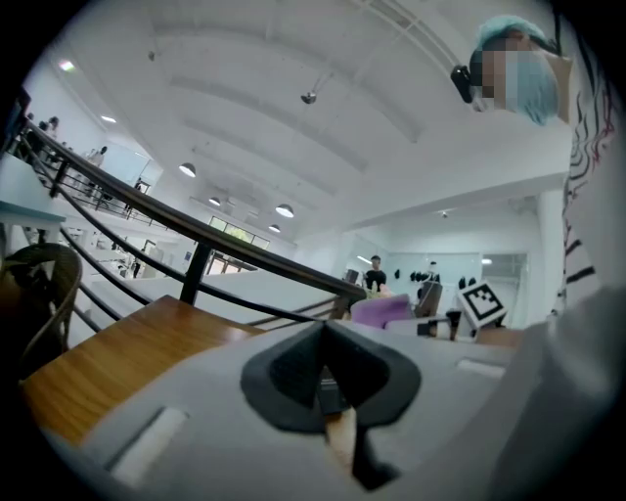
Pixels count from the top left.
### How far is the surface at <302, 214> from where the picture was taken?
6.31 m

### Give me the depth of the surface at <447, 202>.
1.36 m

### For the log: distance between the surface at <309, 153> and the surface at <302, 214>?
3.01 m

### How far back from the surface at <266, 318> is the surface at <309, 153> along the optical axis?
1.54 m

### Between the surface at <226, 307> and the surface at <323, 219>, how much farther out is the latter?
2.97 m

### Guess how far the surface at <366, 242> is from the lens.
4.42 m

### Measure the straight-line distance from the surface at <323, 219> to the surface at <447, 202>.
3.64 m

